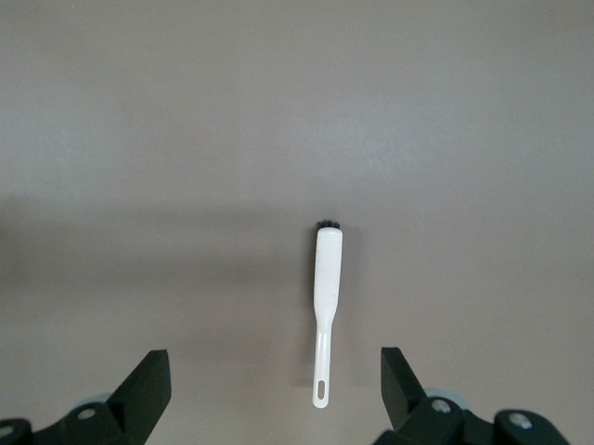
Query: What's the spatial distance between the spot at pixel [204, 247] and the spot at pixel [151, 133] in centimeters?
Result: Estimated: 20.0 cm.
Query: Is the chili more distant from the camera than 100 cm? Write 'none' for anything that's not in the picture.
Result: none
